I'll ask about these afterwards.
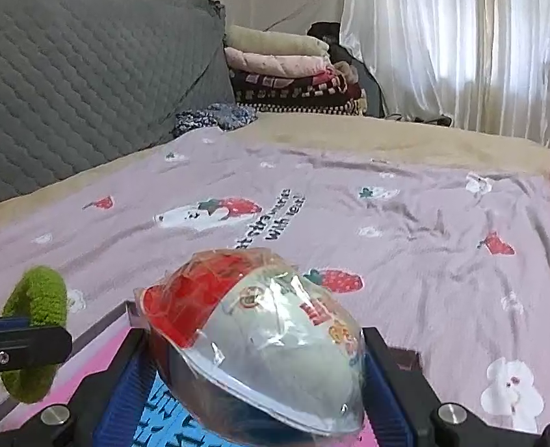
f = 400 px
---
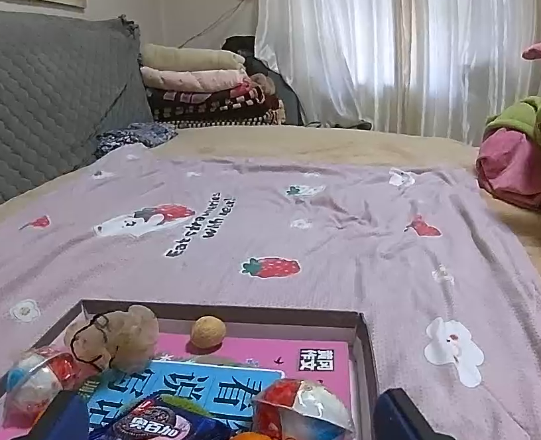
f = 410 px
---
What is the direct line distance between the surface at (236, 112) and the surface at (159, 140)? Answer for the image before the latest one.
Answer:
0.38 meters
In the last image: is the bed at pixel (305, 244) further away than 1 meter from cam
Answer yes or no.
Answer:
no
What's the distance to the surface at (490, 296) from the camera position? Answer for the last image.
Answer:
0.45 meters
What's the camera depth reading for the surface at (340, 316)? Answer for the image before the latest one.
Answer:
0.10 meters
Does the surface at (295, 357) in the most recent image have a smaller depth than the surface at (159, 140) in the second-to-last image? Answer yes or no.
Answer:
yes
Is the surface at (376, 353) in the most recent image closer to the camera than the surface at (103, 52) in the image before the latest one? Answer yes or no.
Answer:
yes
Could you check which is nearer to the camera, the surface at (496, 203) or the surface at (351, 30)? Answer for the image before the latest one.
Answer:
the surface at (496, 203)
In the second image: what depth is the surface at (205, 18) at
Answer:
2.62 meters
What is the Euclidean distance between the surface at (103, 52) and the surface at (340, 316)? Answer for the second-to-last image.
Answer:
1.24 meters
